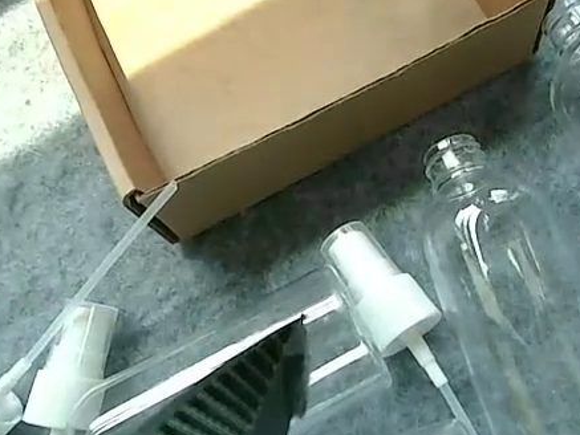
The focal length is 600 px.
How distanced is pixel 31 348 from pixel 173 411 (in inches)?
5.50

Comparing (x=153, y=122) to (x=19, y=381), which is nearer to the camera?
(x=19, y=381)

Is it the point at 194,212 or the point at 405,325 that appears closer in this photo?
the point at 405,325

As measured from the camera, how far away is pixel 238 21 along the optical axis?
253mm

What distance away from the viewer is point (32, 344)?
21.9 centimetres

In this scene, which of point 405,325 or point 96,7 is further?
point 96,7

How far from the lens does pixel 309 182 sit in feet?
0.722

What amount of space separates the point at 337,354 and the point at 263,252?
0.045m

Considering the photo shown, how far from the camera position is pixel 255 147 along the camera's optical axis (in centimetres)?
19.0

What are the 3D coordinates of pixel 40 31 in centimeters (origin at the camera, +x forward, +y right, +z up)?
(27.4, -10.9, 8.1)

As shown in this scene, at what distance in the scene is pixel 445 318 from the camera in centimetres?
19.1

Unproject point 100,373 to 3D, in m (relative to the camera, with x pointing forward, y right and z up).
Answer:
(0.200, -0.063, -0.052)

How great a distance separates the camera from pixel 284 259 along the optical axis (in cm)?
21.1

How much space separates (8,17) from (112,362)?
169 mm

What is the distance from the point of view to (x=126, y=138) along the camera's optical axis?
0.212 metres

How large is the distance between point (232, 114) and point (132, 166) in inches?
2.19

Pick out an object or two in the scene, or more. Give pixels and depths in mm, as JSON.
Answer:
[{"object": "box", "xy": [297, 64], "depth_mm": 239}]

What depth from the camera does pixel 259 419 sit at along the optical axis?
104mm
